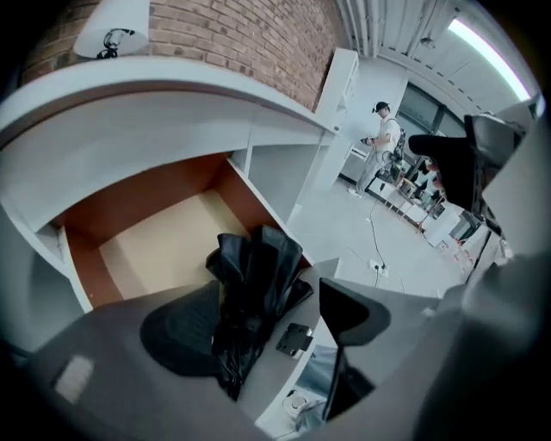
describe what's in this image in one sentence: A fisheye wrist view shows a white desk with an open, wood-bottomed drawer, a glossy black item in front of it, a brick wall with a lamp behind, and a person in a cap standing across the room.
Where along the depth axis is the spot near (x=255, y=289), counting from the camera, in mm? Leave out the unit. 140
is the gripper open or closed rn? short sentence I can't tell for sure, since the black item in front makes it hard to make out the jaws.
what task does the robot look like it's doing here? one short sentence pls It seems to be putting a black item into an open drawer or taking it out.
